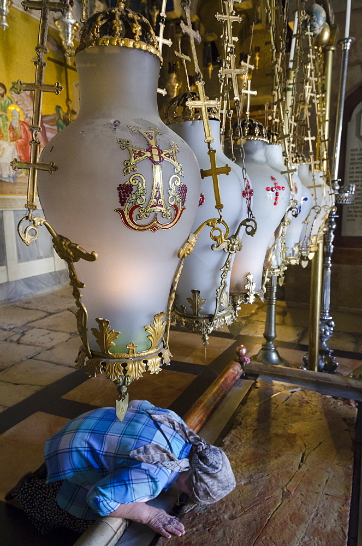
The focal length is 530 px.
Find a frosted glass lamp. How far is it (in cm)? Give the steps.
Pixel: (120, 196)
Edge pixels: (118, 5), (123, 393)
Size in the image = √((123 − 118)² + (393 − 5)²) = 388 px
Real size ≈ 75.1 cm
Depth = focal length × real size / size in the image = 530 × 75.1 / 388 = 102.6 cm
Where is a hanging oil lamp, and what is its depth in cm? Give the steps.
Pixel: (207, 257)
Edge pixels: (196, 93), (205, 342)
Size in the image = √((205 − 196)² + (342 − 93)²) = 249 px
Real size ≈ 62.7 cm
Depth = focal length × real size / size in the image = 530 × 62.7 / 249 = 133.5 cm
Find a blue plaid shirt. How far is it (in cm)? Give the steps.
Pixel: (110, 459)
Edge pixels: (47, 481), (182, 421)
Size in the image = √((182 − 47)² + (481 − 421)²) = 148 px
Real size ≈ 59.2 cm
Depth = focal length × real size / size in the image = 530 × 59.2 / 148 = 212.0 cm
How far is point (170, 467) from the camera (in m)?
2.031
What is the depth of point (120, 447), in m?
2.096
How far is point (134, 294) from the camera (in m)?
1.050
